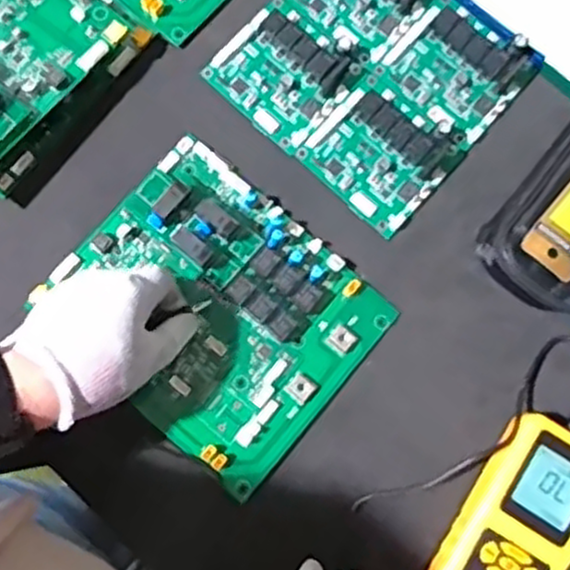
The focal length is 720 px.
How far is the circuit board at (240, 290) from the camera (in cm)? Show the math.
Edges: (110, 212), (324, 408)
Physical span ≈ 20.1 cm
Span in pixels = √((324 − 110)² + (408 − 212)²) = 290 px
Distance from the camera = focal length × physical span ÷ span in pixels = 720 × 20.1 ÷ 290 = 49.9 cm
